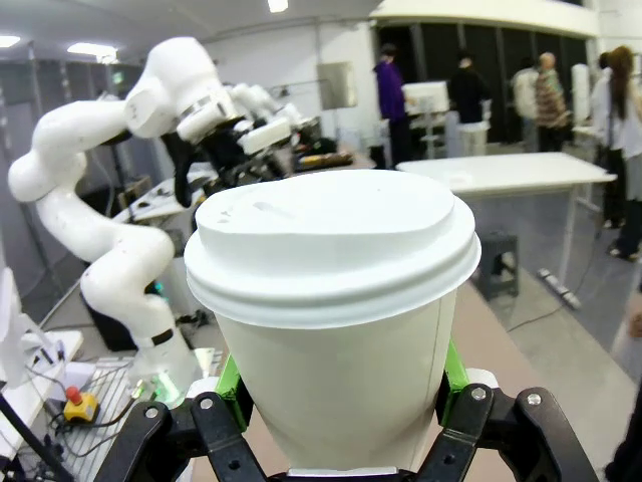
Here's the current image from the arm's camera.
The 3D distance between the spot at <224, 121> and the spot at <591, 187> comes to 486 cm.
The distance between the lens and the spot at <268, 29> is 539 cm.
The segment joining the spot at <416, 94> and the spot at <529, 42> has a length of 371 cm.
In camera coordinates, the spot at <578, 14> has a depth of 485 cm.
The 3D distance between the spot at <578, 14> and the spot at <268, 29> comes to 615 cm.
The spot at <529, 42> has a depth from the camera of 559 cm.
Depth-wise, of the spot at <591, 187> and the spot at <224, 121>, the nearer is the spot at <224, 121>.
